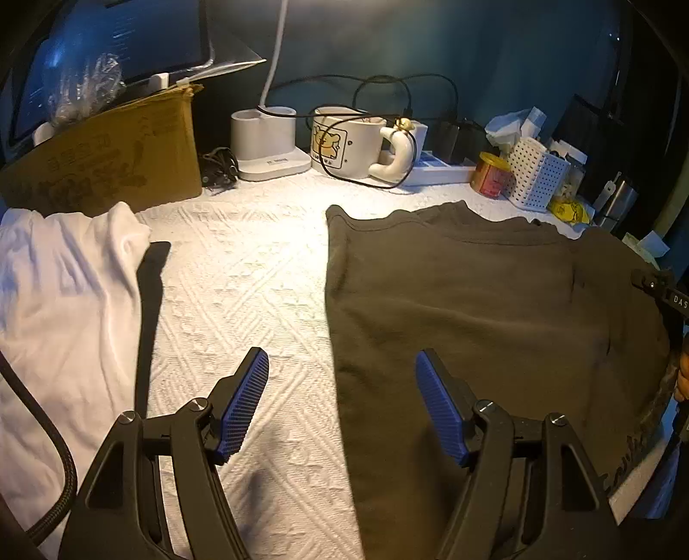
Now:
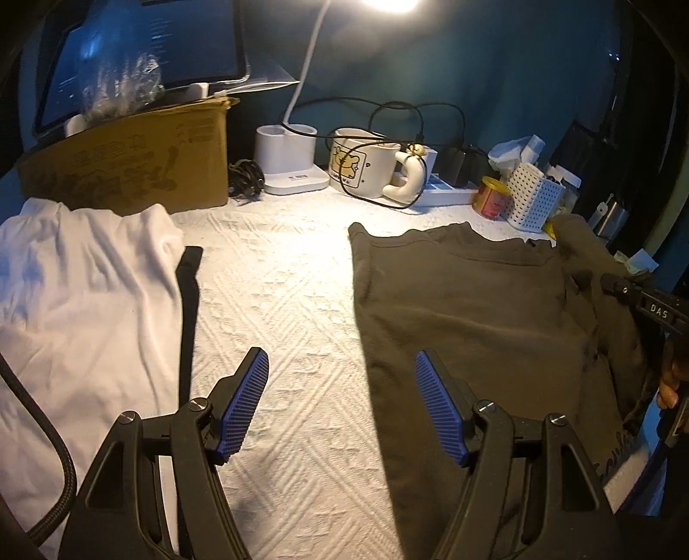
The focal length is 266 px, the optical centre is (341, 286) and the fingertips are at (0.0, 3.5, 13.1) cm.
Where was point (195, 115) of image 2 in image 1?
[157, 107]
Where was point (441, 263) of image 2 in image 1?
[432, 247]
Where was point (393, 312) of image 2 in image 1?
[372, 304]
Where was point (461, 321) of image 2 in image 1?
[454, 314]
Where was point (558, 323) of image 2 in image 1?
[568, 311]
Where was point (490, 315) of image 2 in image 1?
[489, 306]
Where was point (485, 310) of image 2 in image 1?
[482, 300]
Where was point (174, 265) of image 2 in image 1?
[134, 264]
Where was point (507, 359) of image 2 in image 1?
[507, 358]
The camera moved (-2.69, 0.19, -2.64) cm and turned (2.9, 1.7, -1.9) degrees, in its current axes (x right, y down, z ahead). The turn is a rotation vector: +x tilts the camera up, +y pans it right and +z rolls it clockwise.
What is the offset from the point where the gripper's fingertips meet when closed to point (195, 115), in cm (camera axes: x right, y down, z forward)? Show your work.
In image 1: (157, 107)
Lens distortion: too large to triangulate
Estimated depth: about 18.0 cm
Right of the camera: about -13.5 cm
Down from the camera: about -15.8 cm
From the fingertips = (right, down, depth) - fingertips = (-13.5, -15.8, 18.0) - (0.0, 3.5, 13.1) = (-13.5, -19.3, 4.9) cm
Between the fingers? no
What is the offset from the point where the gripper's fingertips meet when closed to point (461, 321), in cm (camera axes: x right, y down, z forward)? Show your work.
In image 1: (454, 314)
Lens distortion: too large to triangulate
Estimated depth: about 19.9 cm
Right of the camera: about 9.7 cm
Down from the camera: about 2.8 cm
From the fingertips = (right, down, depth) - fingertips = (9.7, 2.8, 19.9) - (0.0, 3.5, 13.1) = (9.7, -0.7, 6.8) cm
Between the fingers? no
